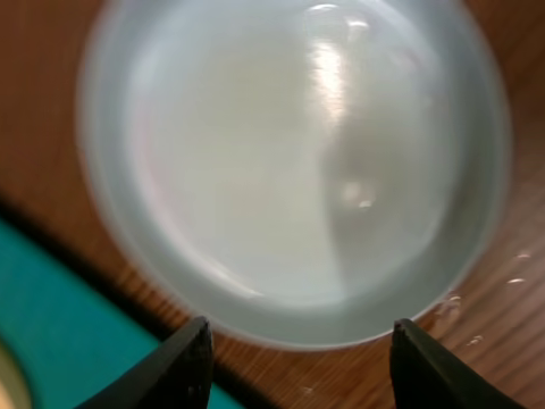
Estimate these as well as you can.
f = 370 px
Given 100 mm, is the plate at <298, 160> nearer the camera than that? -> No.
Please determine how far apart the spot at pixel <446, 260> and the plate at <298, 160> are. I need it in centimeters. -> Approximately 8.9 cm.
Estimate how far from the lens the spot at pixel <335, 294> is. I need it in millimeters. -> Estimated at 202 mm.
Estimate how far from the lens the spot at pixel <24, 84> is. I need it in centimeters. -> It's roughly 22.7 cm from the lens.
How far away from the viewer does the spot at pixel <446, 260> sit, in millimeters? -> Approximately 175 mm.
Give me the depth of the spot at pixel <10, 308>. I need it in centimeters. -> Maybe 30.0 cm.
